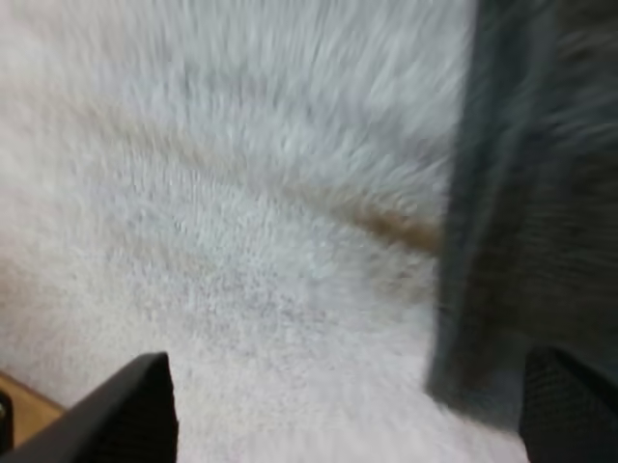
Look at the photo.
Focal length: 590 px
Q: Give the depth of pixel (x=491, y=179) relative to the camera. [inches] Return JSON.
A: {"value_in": 6.7}
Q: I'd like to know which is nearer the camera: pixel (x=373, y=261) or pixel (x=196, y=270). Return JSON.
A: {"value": "pixel (x=373, y=261)"}
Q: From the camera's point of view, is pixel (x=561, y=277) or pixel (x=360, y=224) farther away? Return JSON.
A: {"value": "pixel (x=360, y=224)"}
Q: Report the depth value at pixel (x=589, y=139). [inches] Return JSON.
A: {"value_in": 6.1}
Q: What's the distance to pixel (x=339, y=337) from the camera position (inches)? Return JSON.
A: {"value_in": 8.3}
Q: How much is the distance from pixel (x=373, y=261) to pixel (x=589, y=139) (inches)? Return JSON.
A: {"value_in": 3.0}
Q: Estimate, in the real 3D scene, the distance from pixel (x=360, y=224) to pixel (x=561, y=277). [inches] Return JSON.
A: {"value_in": 2.5}
